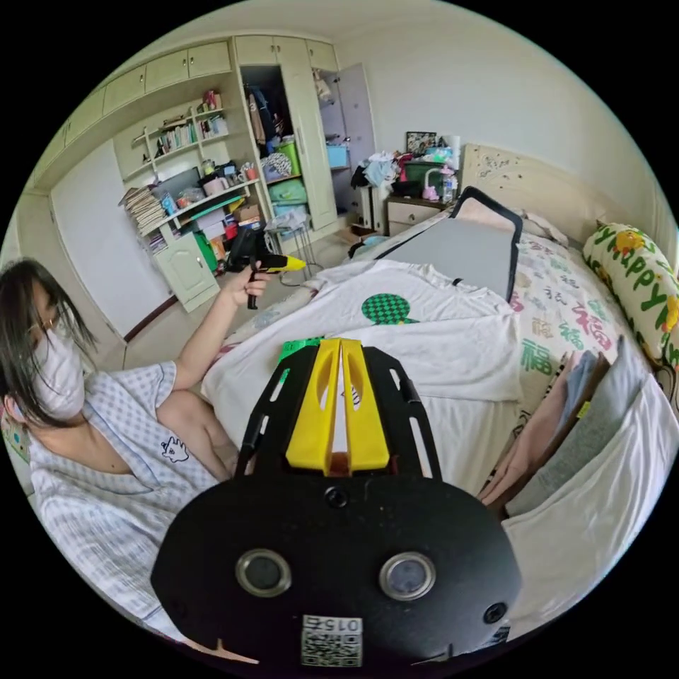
Estimate how far the point at column 420, row 198 lies from the point at column 185, row 267 in the physical scene. I need it in m. Close to 2.18 m.
How much further from the camera does the point at column 362, row 189 appear to be than the point at column 498, row 339 in m? by 1.28 m
Which is the closer of the two, the point at column 349, row 238 or the point at column 420, row 198? The point at column 420, row 198 sits closer.
Estimate the distance between the camera and the point at column 401, row 301. I need it in m. About 0.50 m from the camera.
Which has more distance from the camera: the point at column 185, row 267 or the point at column 498, row 295? the point at column 185, row 267
